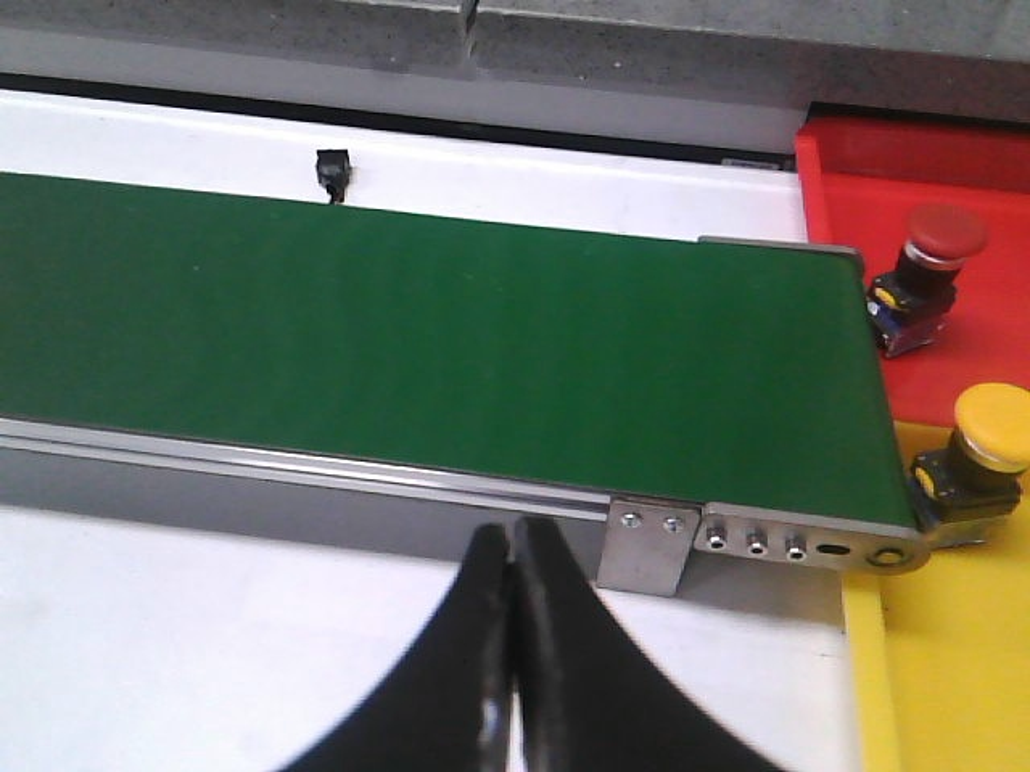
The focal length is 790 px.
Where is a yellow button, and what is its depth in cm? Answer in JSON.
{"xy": [992, 410], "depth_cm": 30.7}
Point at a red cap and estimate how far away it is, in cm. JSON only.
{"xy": [945, 232], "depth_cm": 37.6}
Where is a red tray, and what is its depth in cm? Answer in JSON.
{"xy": [866, 169], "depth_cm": 52.7}
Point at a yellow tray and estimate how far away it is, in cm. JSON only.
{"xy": [939, 634], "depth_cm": 32.6}
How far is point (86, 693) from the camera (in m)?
0.310
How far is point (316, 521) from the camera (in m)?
0.335
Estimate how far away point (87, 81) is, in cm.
59.1
